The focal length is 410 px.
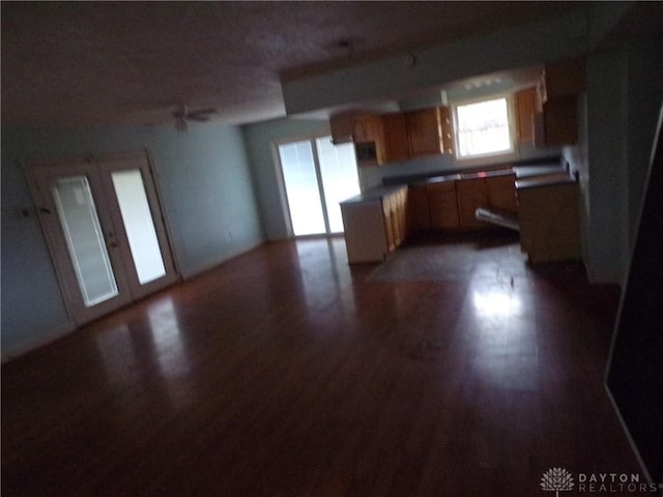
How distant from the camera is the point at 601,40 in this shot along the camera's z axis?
9.64 ft

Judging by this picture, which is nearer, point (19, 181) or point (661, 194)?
point (661, 194)

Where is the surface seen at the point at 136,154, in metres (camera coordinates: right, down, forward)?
(-2.85, -1.37, 5.96)

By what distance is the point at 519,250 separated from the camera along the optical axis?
5.18 m

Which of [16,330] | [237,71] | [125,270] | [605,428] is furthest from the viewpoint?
[125,270]

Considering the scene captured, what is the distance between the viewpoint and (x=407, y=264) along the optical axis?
5359 mm

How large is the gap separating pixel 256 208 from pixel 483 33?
231 inches

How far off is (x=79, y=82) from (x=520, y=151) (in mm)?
5902

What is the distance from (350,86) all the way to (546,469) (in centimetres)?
366

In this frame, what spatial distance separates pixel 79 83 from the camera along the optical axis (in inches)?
125

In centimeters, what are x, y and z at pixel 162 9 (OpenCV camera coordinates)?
(-85, -120, 205)

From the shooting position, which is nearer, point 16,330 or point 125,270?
point 16,330

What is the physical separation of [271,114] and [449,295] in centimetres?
448

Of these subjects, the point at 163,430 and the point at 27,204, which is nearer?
the point at 163,430

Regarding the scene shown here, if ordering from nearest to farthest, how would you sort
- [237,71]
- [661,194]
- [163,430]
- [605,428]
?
1. [661,194]
2. [605,428]
3. [163,430]
4. [237,71]

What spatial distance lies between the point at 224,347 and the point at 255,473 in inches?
68.5

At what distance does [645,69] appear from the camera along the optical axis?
310cm

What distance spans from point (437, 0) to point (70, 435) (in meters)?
3.67

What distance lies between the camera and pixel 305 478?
2.04 metres

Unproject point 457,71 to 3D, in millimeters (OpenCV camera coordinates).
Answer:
(1169, -1640, 3795)

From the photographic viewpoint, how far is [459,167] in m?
6.84

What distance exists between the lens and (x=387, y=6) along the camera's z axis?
246cm

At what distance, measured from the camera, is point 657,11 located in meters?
2.19
